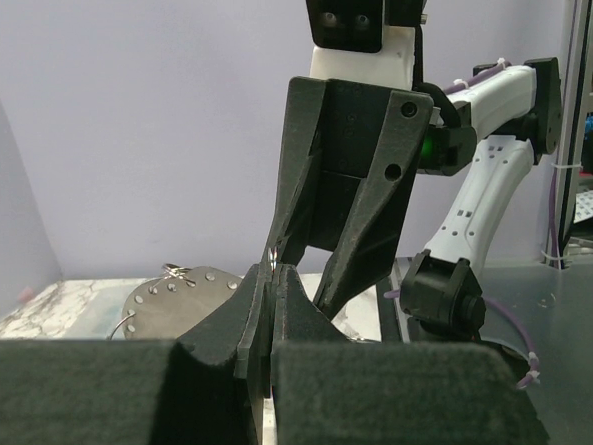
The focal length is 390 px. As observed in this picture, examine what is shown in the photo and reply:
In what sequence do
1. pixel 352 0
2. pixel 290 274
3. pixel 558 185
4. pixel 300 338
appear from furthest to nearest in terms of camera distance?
pixel 558 185 > pixel 352 0 > pixel 290 274 > pixel 300 338

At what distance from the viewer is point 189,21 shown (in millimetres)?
673

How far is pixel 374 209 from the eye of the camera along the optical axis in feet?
0.621

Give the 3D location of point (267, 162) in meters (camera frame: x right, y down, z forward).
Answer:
(-0.056, -0.115, 0.754)

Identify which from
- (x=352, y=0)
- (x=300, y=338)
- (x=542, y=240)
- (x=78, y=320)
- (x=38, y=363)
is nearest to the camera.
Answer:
(x=38, y=363)

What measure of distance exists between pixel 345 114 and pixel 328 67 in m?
0.030

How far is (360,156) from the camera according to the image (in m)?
0.211

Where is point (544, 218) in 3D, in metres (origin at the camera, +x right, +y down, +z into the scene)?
(0.448, -0.007, 0.706)

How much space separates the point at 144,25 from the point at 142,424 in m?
0.788

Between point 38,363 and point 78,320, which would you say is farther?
point 78,320

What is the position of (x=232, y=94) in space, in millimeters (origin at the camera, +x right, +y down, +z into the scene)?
(-117, -233, 714)

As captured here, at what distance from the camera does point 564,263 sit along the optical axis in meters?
0.705

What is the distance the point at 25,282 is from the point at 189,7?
2.115ft

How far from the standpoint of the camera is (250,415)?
0.263 ft

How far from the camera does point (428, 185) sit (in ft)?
2.412

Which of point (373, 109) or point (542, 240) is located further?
point (542, 240)

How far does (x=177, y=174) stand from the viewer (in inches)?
30.94

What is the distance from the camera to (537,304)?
608 millimetres

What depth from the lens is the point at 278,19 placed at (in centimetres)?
65.5

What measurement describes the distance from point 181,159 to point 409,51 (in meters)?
0.639

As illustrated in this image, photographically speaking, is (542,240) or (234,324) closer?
(234,324)

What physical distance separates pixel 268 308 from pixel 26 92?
87.2 cm

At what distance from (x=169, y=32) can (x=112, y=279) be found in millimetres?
527
